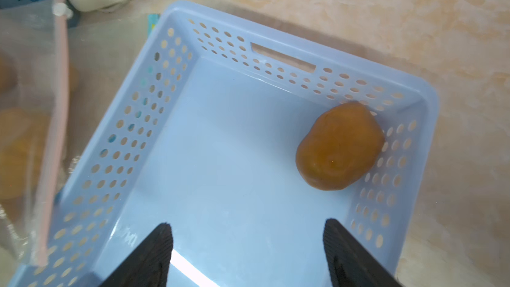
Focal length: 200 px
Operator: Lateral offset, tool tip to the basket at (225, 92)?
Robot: left by 3.1 centimeters
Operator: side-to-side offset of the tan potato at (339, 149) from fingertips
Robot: right by 7.9 centimeters
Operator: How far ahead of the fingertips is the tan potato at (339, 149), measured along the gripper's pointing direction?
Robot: approximately 8.8 centimeters
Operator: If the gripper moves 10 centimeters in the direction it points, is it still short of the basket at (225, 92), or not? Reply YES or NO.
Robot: YES
